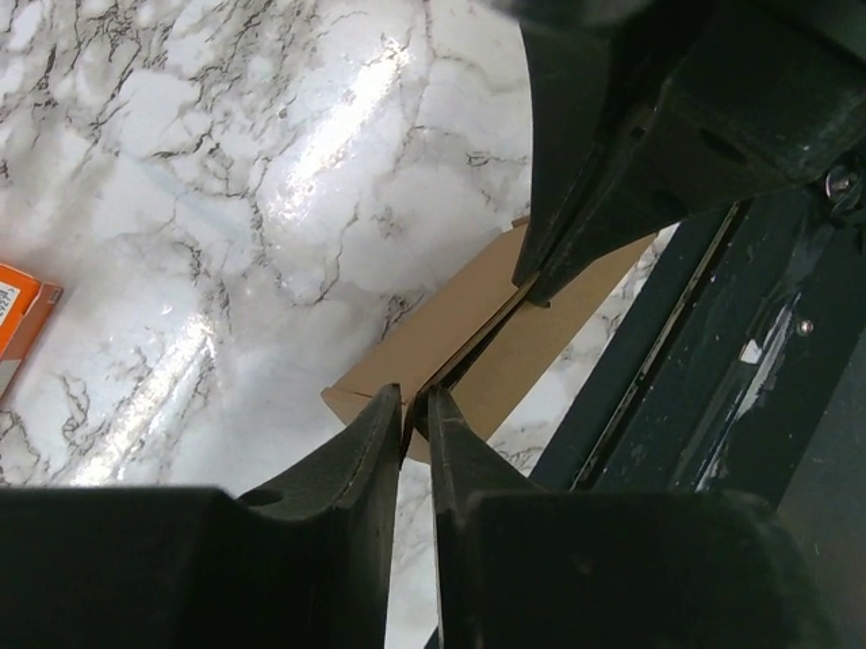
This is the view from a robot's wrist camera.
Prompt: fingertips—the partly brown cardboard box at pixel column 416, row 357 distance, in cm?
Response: 3.5 cm

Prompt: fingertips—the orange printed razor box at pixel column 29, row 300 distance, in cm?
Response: 16.8 cm

